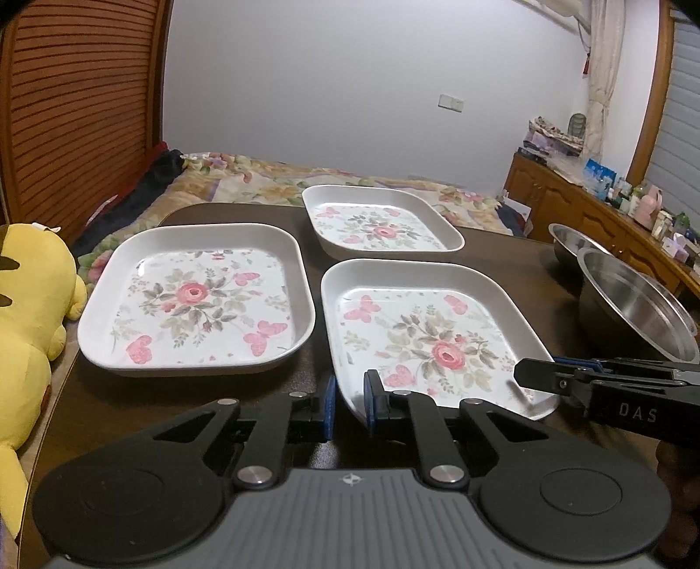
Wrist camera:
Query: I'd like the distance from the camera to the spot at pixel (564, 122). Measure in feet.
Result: 5.9 ft
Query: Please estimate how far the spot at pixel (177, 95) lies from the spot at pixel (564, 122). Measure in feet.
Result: 9.0 ft
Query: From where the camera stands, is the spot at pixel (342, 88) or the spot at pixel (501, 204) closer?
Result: the spot at pixel (501, 204)
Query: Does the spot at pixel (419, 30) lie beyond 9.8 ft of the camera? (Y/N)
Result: N
